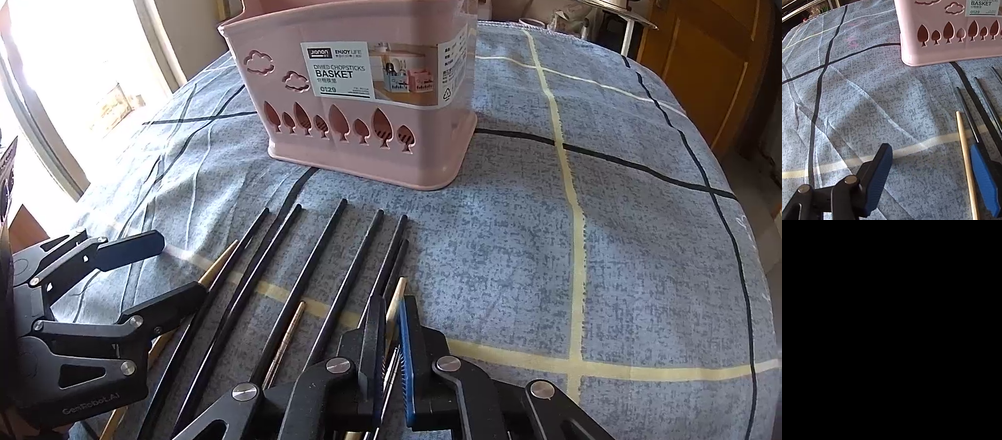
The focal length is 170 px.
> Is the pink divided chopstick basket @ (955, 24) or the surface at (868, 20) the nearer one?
the pink divided chopstick basket @ (955, 24)
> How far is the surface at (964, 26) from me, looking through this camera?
5.8 inches
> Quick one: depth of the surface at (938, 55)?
7.0 inches
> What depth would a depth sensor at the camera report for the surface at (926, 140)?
5.0 inches
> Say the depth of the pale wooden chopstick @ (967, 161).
4.3 inches
